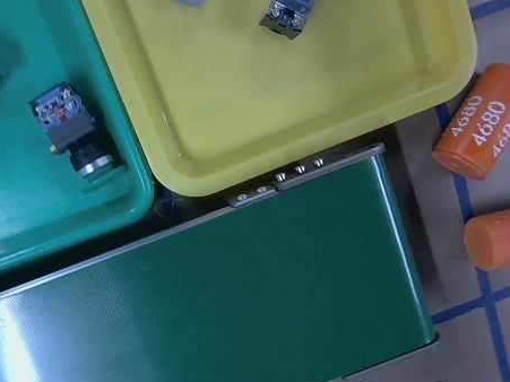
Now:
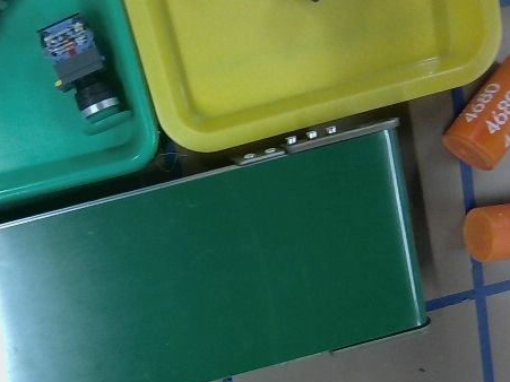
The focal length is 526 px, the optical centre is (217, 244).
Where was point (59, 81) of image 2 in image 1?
[53, 146]
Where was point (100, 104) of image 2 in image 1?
[94, 163]
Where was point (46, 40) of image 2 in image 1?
[38, 109]
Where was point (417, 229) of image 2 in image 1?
[419, 245]
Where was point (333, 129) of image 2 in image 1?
[320, 161]
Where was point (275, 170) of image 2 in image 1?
[269, 207]
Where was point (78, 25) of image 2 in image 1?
[66, 92]
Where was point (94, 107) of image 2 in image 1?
[89, 167]
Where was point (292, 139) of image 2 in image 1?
[282, 176]
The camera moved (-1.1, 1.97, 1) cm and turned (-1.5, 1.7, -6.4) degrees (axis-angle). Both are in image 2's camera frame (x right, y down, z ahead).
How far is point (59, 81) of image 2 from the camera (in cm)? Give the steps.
In image 1: (53, 146)
Lens distortion: small
With the camera's turn undone = (53, 146) rotated by (1.5, -1.7, 6.4) degrees = (48, 112)
Disparity in y = 112 - 81 = 31 px
Pixels from centre = 112 - 244 = -132 px
Depth = (focal length * move down - pixels from centre * move ahead) / disparity = (526 * 1.97 - (-132) * 1) / 31 = (1036.22 - (-132)) / 31 = 1168.22 / 31 = 37.7 cm
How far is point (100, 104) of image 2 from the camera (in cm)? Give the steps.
In image 1: (94, 163)
Lens distortion: small
With the camera's turn undone = (94, 163) rotated by (1.5, -1.7, 6.4) degrees = (88, 134)
Disparity in y = 134 - 104 = 30 px
Pixels from centre = 134 - 244 = -110 px
Depth = (focal length * move down - pixels from centre * move ahead) / disparity = (526 * 1.97 - (-110) * 1) / 30 = (1036.22 - (-110)) / 30 = 1146.22 / 30 = 38.2 cm
